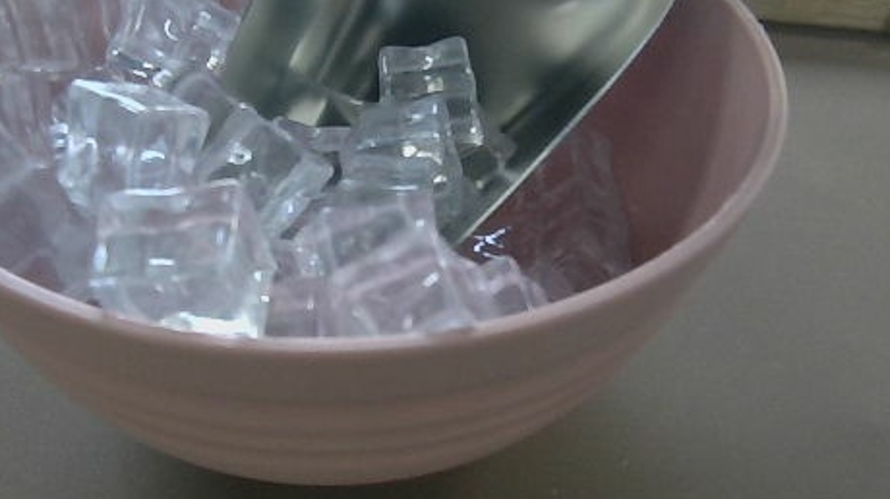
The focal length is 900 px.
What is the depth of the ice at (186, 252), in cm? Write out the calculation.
Physical size ≈ 3.3 cm
Endpoints: (96, 242), (273, 263)
Size in the image = sqrt((273 - 96)^2 + (263 - 242)^2) = 178 px
Depth = focal length * physical size / size in the image = 900 * 3.3 / 178 = 16.7 cm
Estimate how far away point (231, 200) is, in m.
0.18
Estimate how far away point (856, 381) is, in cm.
26.4
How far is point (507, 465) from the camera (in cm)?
24.8
